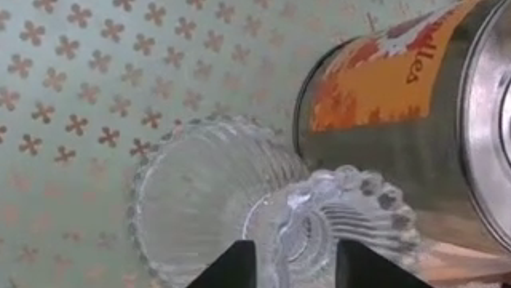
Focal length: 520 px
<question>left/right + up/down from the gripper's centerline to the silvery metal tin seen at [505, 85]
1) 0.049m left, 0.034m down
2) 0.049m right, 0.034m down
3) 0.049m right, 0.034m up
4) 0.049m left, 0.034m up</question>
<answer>3</answer>
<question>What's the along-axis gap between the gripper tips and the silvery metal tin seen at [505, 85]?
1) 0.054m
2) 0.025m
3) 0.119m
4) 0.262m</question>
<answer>2</answer>
